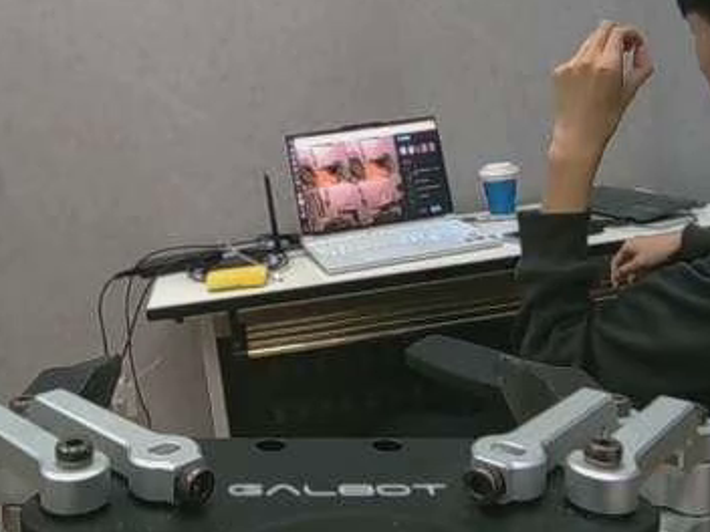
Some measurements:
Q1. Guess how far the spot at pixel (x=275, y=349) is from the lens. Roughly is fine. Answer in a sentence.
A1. By my estimate, the spot at pixel (x=275, y=349) is 148 cm from the camera.

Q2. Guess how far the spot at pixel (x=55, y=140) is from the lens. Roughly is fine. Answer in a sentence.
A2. The depth of the spot at pixel (x=55, y=140) is 180 cm.

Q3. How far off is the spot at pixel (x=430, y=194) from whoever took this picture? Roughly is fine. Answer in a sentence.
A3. The distance from the camera to the spot at pixel (x=430, y=194) comes out to 177 cm.

